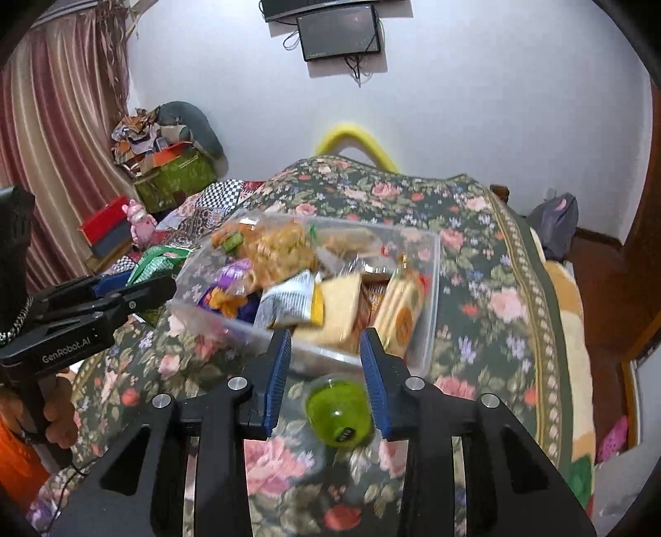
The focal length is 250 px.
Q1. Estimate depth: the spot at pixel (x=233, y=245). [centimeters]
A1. I'd say 26.6 cm.

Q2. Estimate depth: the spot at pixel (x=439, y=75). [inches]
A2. 34.5 in, roughly.

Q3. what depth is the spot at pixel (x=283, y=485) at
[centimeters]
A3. Its depth is about 15.3 cm.

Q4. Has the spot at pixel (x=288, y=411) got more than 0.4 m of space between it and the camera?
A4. Nope.

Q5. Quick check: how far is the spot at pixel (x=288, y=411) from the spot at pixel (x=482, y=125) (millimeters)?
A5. Somewhere around 1462 mm.

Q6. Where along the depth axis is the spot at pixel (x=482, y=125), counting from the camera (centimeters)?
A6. It's about 97.1 cm away.

